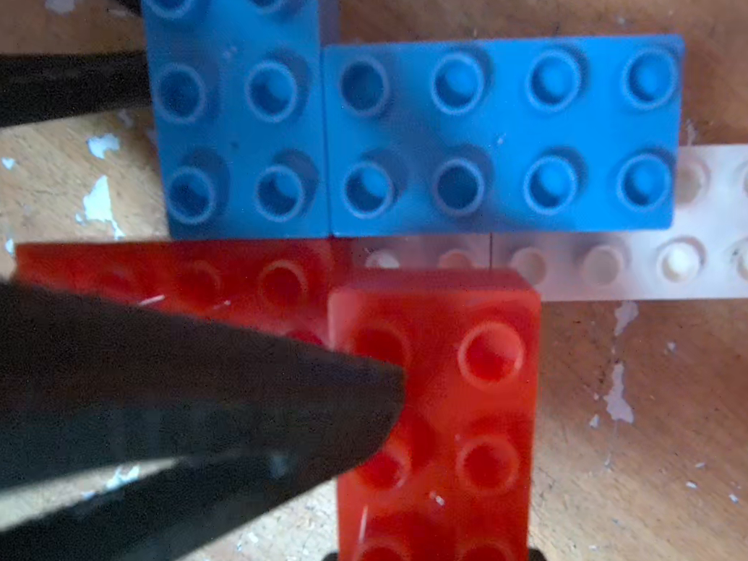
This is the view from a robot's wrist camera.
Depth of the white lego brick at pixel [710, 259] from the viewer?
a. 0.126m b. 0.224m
a. 0.126m
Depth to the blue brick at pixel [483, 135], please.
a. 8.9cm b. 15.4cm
a. 8.9cm
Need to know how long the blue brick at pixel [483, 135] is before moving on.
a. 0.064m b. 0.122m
a. 0.064m
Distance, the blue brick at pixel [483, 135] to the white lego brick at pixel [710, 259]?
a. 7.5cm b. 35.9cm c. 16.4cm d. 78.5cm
a. 7.5cm
